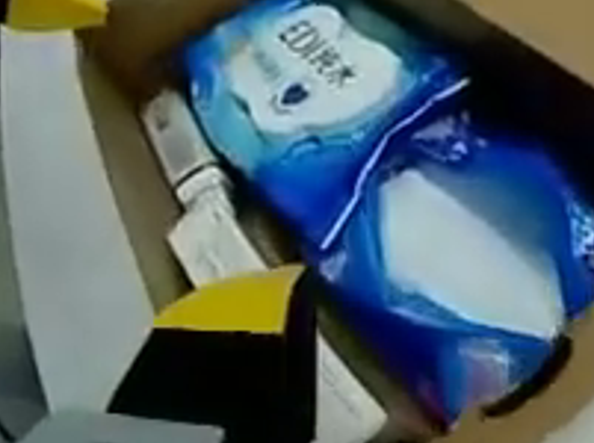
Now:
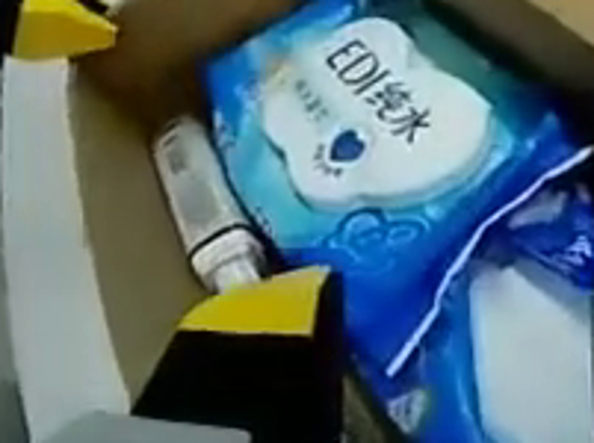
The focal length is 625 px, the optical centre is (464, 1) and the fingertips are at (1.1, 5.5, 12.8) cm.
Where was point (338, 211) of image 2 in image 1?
[287, 139]
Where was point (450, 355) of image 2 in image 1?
[364, 225]
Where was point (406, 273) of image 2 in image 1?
[334, 177]
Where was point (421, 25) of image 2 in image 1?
[353, 7]
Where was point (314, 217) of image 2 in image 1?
[270, 146]
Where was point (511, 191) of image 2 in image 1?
[409, 112]
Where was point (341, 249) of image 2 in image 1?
[289, 166]
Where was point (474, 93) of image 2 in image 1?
[388, 51]
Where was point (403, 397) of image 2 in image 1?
[331, 259]
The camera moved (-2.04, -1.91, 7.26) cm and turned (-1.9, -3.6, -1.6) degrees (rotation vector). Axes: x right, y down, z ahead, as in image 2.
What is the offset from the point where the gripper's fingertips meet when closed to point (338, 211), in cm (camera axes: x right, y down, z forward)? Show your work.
Match in image 1: (287, 139)
Lens distortion: large, but it has little effect on this depth
Corrected for the turn = (287, 139) rotated by (1.9, 3.6, 1.6) degrees = (326, 111)
Disparity in y = 111 − 211 = -100 px
Pixels from centre = 111 − 1 = 110 px
Depth = (focal length × move down − pixels from centre × move ahead) ÷ disparity = (625 × (-1.91) − 110 × 7.26) ÷ (-100) = (-1193.75 − 798.6) ÷ (-100) = -1992.35 ÷ (-100) = 19.9 cm
Right of the camera ≈ -4.2 cm
Down from the camera ≈ 7.1 cm
From the fingertips = (right, down, depth) − fingertips = (-4.2, 7.1, 19.9) − (1.1, 5.5, 12.8) = (-5.3, 1.6, 7.1) cm
Would the fingertips close on that exact spot? no
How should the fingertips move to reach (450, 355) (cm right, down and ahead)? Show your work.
Match in image 1: (364, 225)
Lens distortion: too large to triangulate
Estimated depth ≈ 14.3 cm
Right of the camera ≈ -0.3 cm
Down from the camera ≈ 9.2 cm
From the fingertips = (right, down, depth) − fingertips = (-0.3, 9.2, 14.3) − (1.1, 5.5, 12.8) = (-1.4, 3.7, 1.5) cm
Would the fingertips close on that exact spot? no
